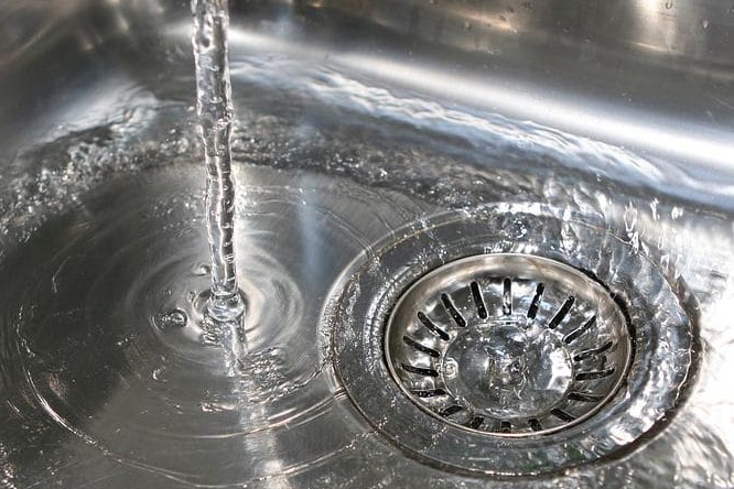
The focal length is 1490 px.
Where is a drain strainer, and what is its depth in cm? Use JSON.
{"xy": [511, 340], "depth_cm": 46.2}
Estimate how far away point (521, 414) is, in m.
0.45
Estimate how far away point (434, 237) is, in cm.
48.7
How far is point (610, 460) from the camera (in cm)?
41.7
